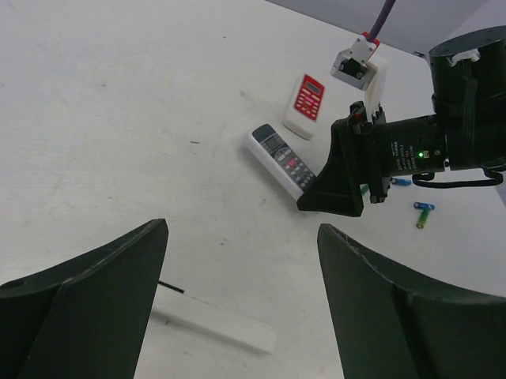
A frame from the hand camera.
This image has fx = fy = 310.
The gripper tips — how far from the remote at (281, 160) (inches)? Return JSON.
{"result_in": 9.4}
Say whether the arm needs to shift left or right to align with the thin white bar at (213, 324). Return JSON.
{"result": "left"}
